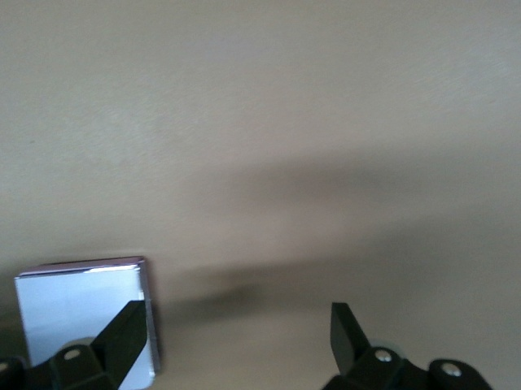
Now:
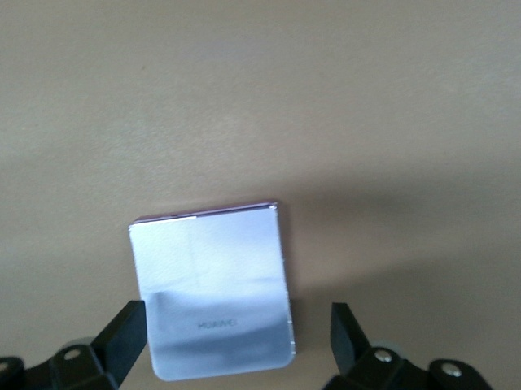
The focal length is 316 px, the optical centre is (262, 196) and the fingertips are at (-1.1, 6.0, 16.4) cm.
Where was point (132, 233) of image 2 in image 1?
[18, 284]
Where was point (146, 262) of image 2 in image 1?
[30, 308]
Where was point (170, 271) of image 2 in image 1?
[50, 315]
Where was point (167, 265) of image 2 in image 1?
[47, 310]
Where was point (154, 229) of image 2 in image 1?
[36, 282]
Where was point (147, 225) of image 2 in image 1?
[31, 278]
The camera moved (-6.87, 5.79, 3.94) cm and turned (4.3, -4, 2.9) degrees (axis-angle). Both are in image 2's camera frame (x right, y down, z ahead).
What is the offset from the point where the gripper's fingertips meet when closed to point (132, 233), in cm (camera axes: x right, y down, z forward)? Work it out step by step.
Match in image 1: (18, 284)
Lens distortion: small
Corrected for the turn = (18, 284) rotated by (-4.3, 4, -2.9) degrees = (51, 317)
Parallax in y = 317 - 233 = 84 px
Pixels from centre = 317 - 196 = 121 px
Depth = (focal length * move down - pixels from centre * move ahead) / parallax = (316 * 5.79 - 121 * 3.94) / 84 = (1829.64 - 476.74) / 84 = 1352.9 / 84 = 16.1 cm
Right of the camera = (x - centre x) * depth / focal length = (132 - 262) * 16.1 / 316 = -6.6 cm
Down from the camera = (y - centre y) * depth / focal length = (233 - 196) * 16.1 / 316 = 1.9 cm
From the fingertips = (right, down, depth) - fingertips = (-6.6, 1.9, 16.1) - (-1.1, 6.0, 16.4) = (-5.5, -4.1, -0.3) cm
If I closed now, would that point be between the fingertips? no
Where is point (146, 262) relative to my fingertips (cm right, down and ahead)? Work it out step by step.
Match in image 1: (30, 308)
Lens distortion: small
Corrected for the turn = (30, 308) rotated by (-4.3, 4, -2.9) degrees = (62, 340)
Parallax in x = 62 - 146 = -84 px
Pixels from centre = 62 - 262 = -200 px
Depth = (focal length * move right - pixels from centre * move ahead) / parallax = (316 * (-6.87) - (-200) * 3.94) / (-84) = (-2170.92 - (-788)) / (-84) = -1382.92 / (-84) = 16.5 cm
Right of the camera = (x - centre x) * depth / focal length = (146 - 262) * 16.5 / 316 = -6.1 cm
Down from the camera = (y - centre y) * depth / focal length = (262 - 196) * 16.5 / 316 = 3.4 cm
From the fingertips = (right, down, depth) - fingertips = (-6.1, 3.4, 16.5) - (-1.1, 6.0, 16.4) = (-5.0, -2.6, 0.1) cm
If I closed now, would that point be between the fingertips? no
